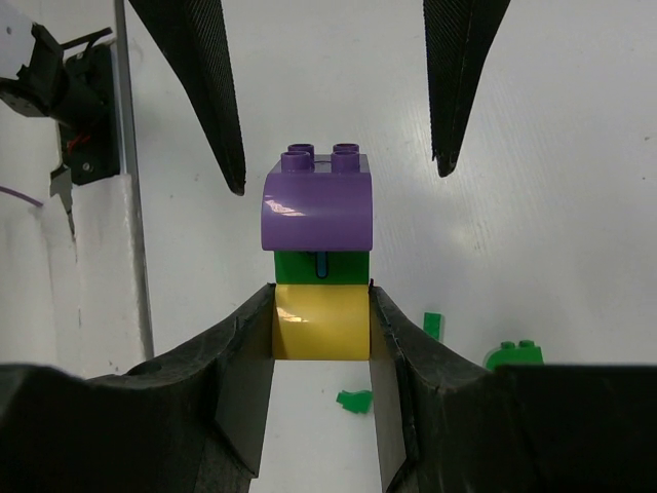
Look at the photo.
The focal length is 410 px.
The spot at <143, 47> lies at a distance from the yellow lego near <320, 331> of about 586mm.
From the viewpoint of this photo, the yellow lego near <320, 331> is 128mm away.
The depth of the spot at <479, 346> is 379mm.
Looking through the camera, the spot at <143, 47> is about 556mm away.
